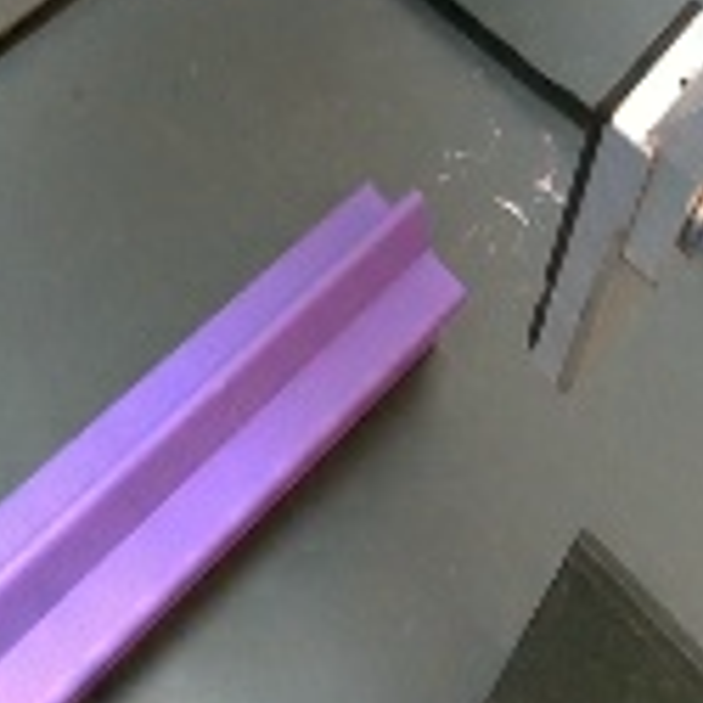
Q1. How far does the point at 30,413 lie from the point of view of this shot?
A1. I'd estimate 0.263 m.

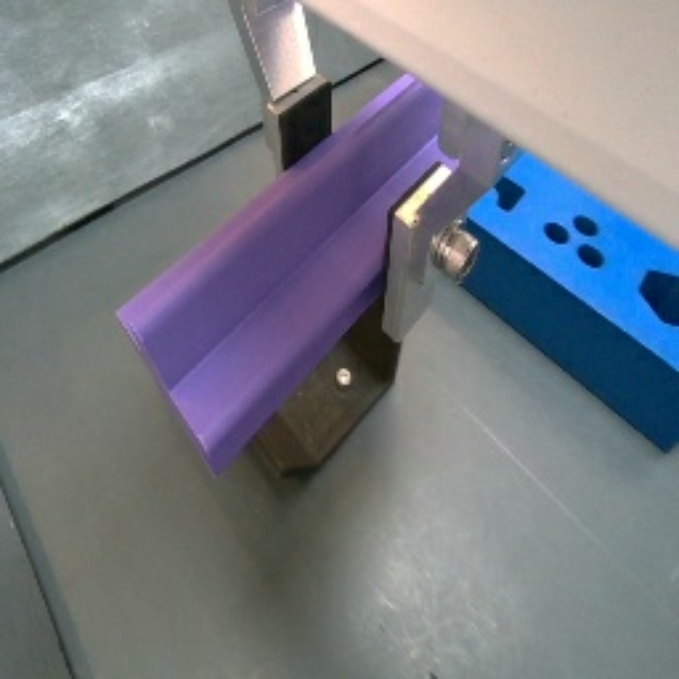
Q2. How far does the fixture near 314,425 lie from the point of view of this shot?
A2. I'd estimate 0.274 m.

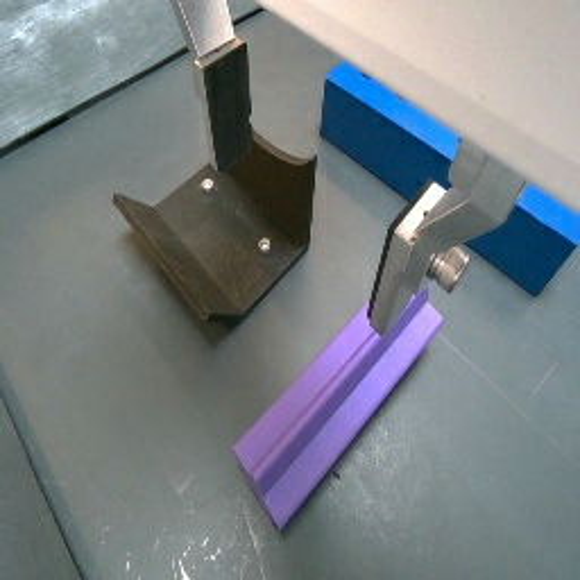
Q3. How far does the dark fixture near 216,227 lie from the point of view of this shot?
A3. I'd estimate 0.303 m.

